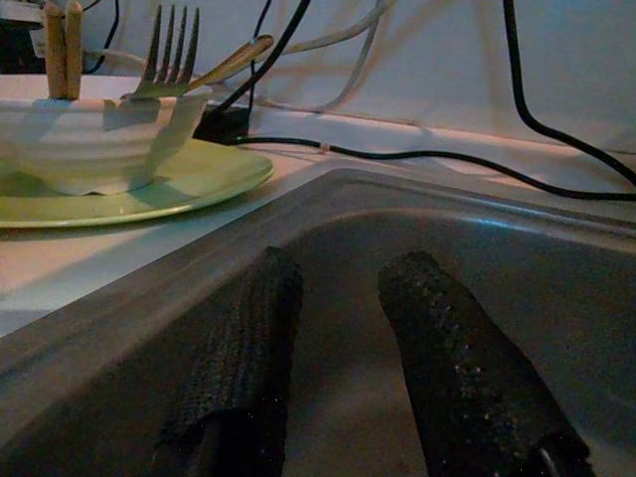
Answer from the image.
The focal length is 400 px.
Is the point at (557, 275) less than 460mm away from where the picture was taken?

Yes

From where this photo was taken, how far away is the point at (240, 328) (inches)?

2.7in

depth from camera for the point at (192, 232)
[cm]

23.2cm

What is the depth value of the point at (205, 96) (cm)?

25.2cm

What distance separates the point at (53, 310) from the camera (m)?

0.160m

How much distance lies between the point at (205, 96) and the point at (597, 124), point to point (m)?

0.290m

